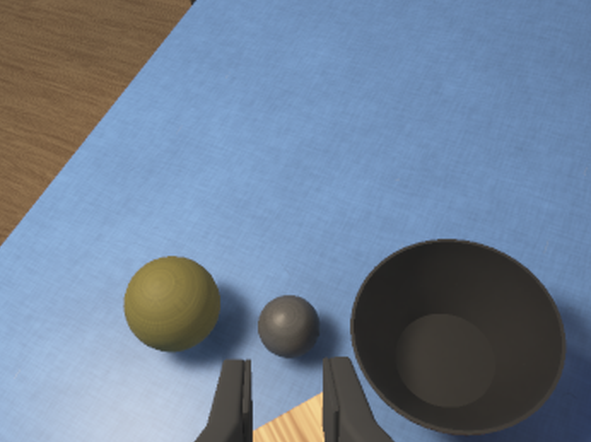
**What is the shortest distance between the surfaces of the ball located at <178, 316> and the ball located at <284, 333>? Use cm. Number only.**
2.8

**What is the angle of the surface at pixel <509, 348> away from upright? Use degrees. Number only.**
33

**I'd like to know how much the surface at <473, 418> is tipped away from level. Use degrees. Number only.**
61

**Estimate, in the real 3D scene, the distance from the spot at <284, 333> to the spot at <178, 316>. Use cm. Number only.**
6.9

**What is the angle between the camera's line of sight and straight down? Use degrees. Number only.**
32

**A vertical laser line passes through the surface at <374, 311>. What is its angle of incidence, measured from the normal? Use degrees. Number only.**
65

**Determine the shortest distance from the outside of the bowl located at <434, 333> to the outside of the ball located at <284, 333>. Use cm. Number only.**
3.2

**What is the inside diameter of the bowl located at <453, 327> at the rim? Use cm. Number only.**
11.5

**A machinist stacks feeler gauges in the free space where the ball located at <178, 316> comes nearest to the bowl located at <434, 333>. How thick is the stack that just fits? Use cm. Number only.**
9.6

